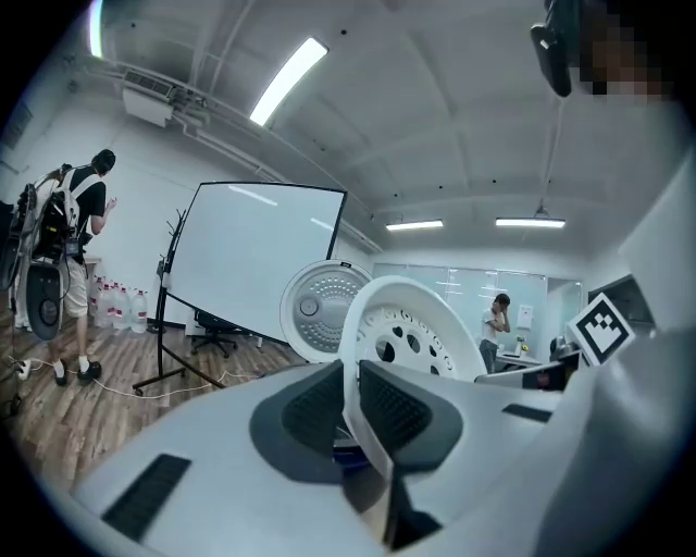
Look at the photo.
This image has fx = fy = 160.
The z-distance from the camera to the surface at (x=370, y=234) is 459 centimeters.
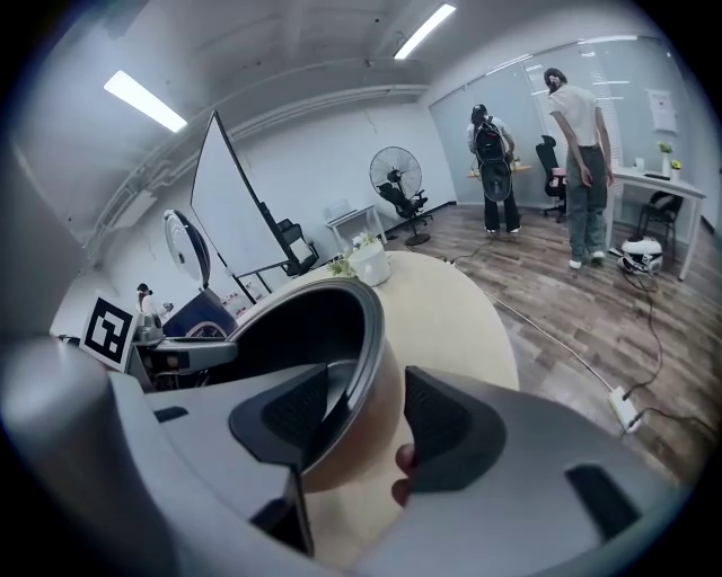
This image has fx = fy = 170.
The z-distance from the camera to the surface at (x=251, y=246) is 94 centimeters.
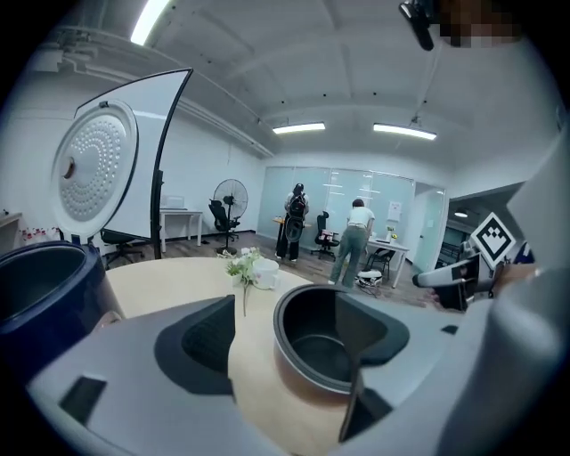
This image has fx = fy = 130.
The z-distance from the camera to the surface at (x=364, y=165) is 299 centimeters.
